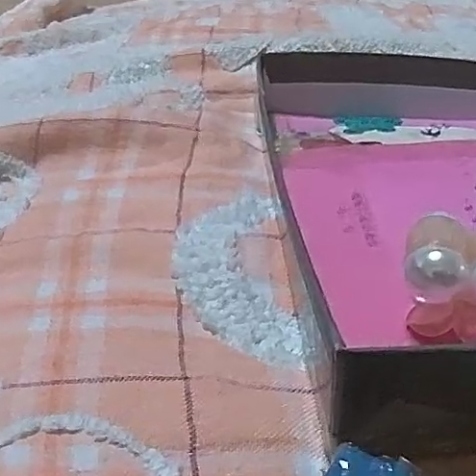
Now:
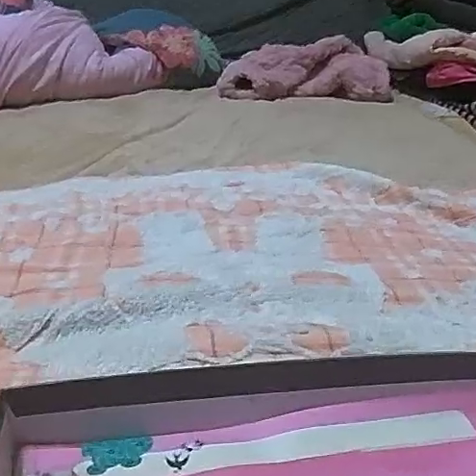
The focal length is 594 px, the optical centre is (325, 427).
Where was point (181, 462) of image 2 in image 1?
[435, 133]
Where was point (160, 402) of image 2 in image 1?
[410, 85]
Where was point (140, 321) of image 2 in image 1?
hidden
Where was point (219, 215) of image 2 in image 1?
[394, 11]
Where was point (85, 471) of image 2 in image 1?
[341, 132]
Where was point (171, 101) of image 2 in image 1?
out of view
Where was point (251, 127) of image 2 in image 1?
out of view
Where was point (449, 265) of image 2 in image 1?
out of view
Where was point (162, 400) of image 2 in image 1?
[413, 83]
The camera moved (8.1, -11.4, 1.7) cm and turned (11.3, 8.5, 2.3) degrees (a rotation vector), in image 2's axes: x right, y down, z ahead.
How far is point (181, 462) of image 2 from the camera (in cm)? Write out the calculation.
In image 1: (435, 133)
Lens distortion: too large to triangulate
Depth ≈ 29.2 cm
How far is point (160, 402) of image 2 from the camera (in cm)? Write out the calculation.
In image 1: (410, 85)
Lens distortion: too large to triangulate
Depth ≈ 29.6 cm
